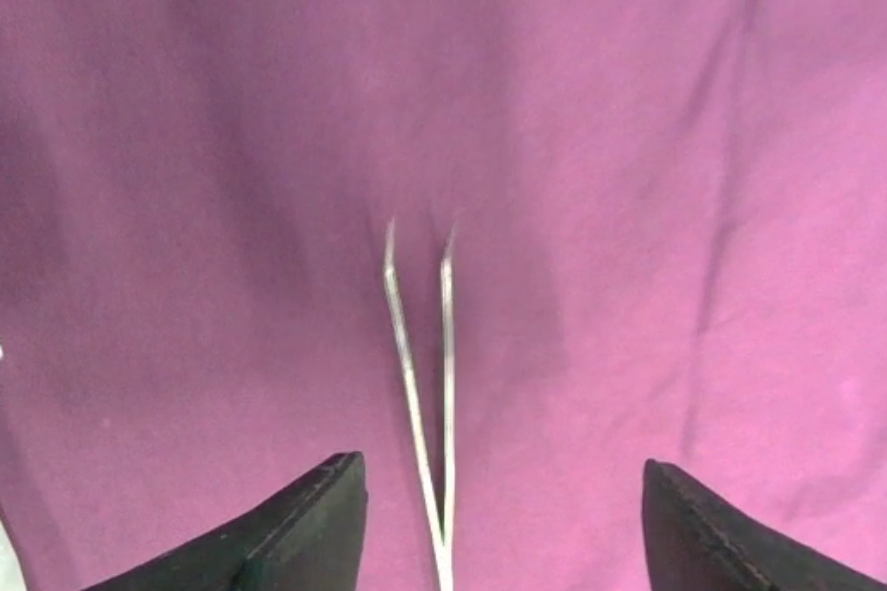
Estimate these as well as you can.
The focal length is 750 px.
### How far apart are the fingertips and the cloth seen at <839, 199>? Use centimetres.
12.3 centimetres

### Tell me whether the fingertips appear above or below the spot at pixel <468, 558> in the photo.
above

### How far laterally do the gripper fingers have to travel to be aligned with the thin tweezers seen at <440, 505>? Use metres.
0.017 metres to the left

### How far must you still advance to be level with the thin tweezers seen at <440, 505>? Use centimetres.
2.2 centimetres

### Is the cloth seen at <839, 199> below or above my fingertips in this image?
above

